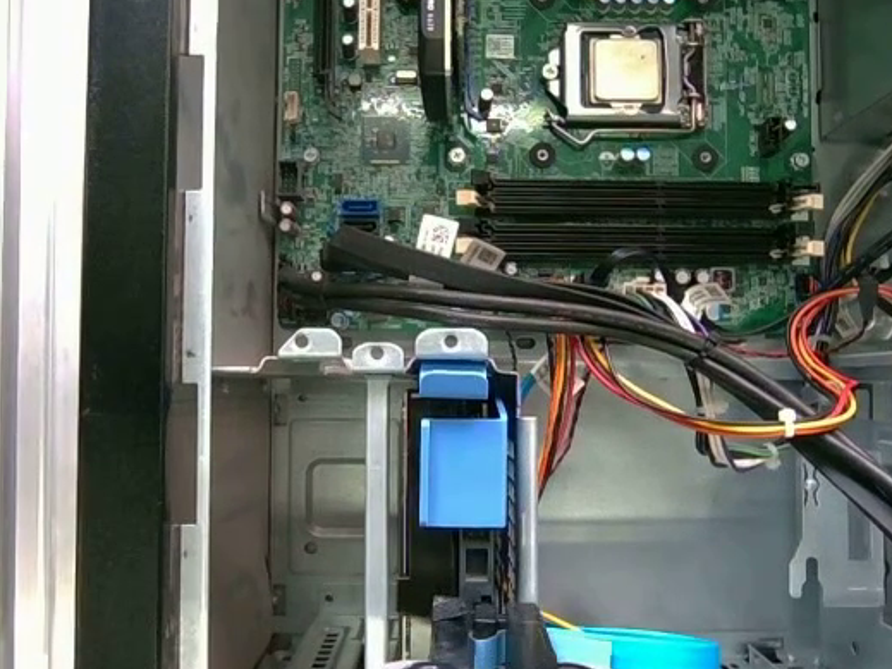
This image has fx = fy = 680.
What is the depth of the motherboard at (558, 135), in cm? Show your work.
Physical span ≈ 24.4 cm
Edge pixels: (281, 135), (812, 135)
Span in pixels = 812 - 281 = 531 px
Depth = focal length * physical span / span in pixels = 680 * 24.4 / 531 = 31.2 cm
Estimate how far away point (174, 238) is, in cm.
15.3
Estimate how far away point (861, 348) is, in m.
0.306
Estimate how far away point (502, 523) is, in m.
0.164
